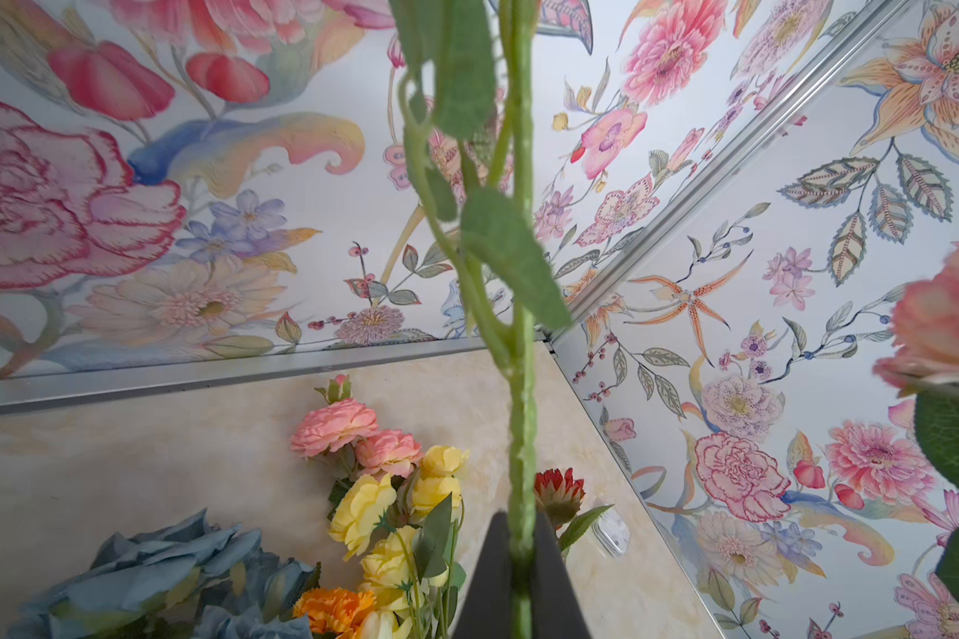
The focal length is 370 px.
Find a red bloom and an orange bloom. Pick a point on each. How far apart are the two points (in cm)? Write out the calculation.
Red bloom: at (111, 84), depth ≈ 19.8 cm
Orange bloom: at (336, 609), depth ≈ 26.1 cm
Gap in the image plane ≈ 32.0 cm
Depth gap = 26.1 - 19.8 = 6.3 cm
Distance = √(gap in the image plane² + depth gap²) = √(32.0² + 6.3²) = 32.6 cm
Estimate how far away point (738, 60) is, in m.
0.474
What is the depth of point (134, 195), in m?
0.242
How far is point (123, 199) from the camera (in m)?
0.241
